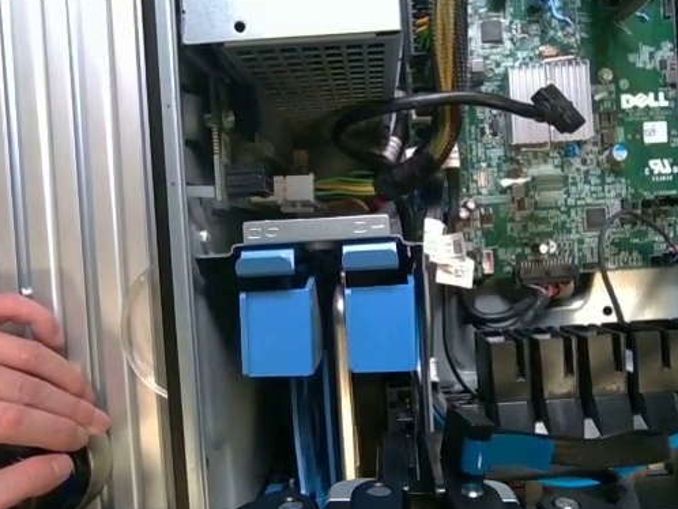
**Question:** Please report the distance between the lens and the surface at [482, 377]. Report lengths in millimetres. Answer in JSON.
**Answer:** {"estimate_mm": 235}

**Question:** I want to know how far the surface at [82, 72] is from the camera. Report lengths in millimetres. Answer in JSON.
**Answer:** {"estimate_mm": 335}

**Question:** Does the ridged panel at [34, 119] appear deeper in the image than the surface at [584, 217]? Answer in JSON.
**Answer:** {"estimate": true}

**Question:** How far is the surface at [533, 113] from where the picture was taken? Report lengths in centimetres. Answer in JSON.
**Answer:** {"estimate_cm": 21.9}

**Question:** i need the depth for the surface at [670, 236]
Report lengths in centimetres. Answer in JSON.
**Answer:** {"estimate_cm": 28.8}

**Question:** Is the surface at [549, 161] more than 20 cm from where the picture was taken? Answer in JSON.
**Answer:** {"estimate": true}

